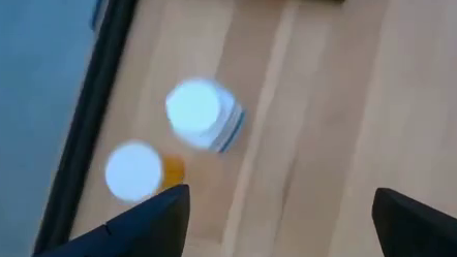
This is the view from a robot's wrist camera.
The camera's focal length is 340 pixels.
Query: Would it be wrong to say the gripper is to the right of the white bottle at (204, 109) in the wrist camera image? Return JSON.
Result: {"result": "no"}
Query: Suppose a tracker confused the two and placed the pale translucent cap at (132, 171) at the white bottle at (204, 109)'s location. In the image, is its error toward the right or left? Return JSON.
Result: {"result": "right"}
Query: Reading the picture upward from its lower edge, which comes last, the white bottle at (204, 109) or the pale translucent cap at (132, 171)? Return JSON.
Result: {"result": "the white bottle"}
